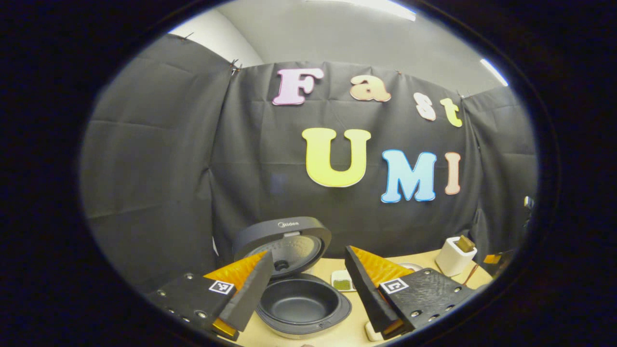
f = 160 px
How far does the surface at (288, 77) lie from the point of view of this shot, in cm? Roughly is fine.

81 cm

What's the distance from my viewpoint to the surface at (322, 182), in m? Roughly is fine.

0.78 m

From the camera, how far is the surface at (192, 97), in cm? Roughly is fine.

56 cm

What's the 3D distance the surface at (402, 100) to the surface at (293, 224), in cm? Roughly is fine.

101 cm

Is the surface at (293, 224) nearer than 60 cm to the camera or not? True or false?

true

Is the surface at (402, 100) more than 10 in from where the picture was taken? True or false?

true

